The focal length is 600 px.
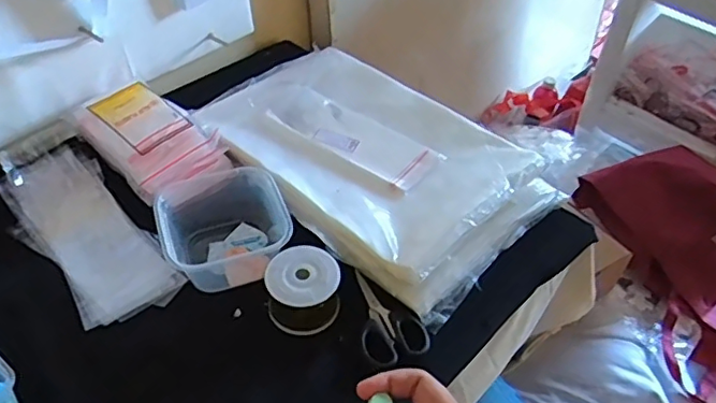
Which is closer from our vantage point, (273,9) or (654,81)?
(273,9)

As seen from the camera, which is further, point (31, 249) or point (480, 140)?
point (480, 140)

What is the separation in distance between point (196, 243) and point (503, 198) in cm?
32.7

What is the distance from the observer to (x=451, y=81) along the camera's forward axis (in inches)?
76.34

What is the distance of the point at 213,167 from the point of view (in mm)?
680

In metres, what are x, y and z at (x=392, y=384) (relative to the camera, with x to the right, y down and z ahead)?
(0.024, 0.126, 0.413)

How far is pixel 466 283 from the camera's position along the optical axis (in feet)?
1.947

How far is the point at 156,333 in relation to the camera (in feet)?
1.832

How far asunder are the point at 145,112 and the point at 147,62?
4.27 inches

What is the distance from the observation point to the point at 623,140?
146.3 cm

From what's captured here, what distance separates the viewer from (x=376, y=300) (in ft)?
1.909

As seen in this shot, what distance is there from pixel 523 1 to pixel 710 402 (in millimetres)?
1093

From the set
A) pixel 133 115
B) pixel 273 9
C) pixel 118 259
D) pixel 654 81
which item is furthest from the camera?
pixel 654 81

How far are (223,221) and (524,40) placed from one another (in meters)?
1.428

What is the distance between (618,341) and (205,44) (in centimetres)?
86.3

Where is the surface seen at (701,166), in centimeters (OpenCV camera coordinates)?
(71.7, -7.4, 123.5)

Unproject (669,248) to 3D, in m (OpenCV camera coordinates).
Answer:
(0.601, 0.091, 1.144)

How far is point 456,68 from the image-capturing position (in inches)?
74.67

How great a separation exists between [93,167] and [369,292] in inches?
13.30

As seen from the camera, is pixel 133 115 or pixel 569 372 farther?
pixel 569 372

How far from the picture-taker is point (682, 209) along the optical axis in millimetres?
1145

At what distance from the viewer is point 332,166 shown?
26.56 inches

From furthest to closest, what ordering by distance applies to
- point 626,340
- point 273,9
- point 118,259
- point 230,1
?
1. point 626,340
2. point 273,9
3. point 230,1
4. point 118,259
